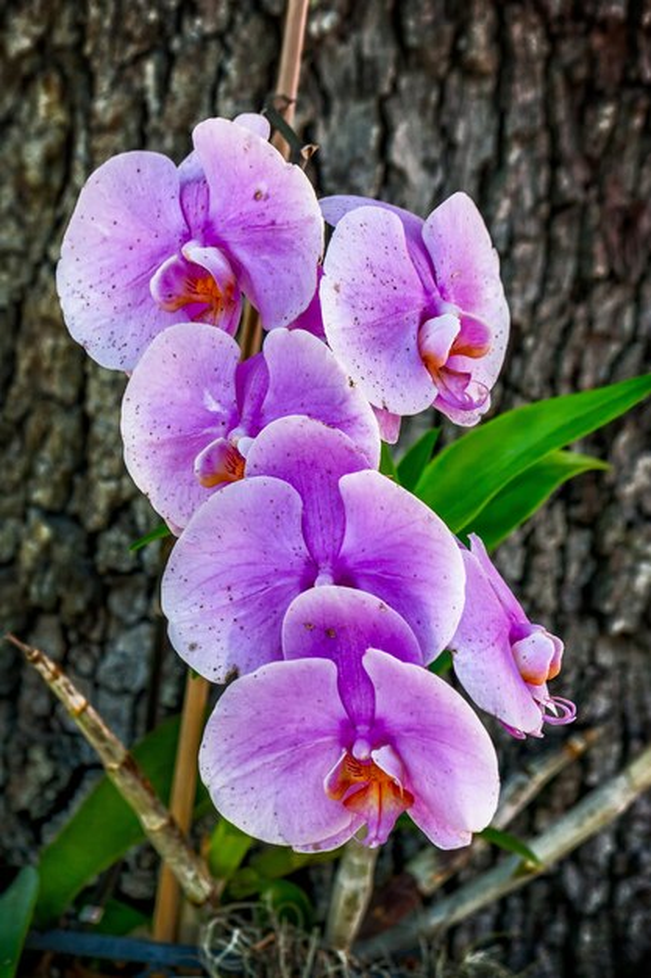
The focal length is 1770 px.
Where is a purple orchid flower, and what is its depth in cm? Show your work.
Location: (303, 552)
Edges: (163, 583), (441, 521)
Span in pixels = √((441 − 163)² + (583 − 521)²) = 285 px
Physical span ≈ 8.3 cm
Distance from the camera = focal length × physical span / span in pixels = 1770 × 8.3 / 285 = 51.5 cm
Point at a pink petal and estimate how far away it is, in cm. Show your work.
Location: (120, 256)
Edges: (102, 364), (139, 152)
Span in pixels = √((139 − 102)² + (364 − 152)²) = 215 px
Physical span ≈ 6.8 cm
Distance from the camera = focal length × physical span / span in pixels = 1770 × 6.8 / 215 = 56.0 cm
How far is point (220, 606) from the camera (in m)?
0.517
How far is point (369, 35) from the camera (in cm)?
76.9
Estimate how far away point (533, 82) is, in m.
0.783
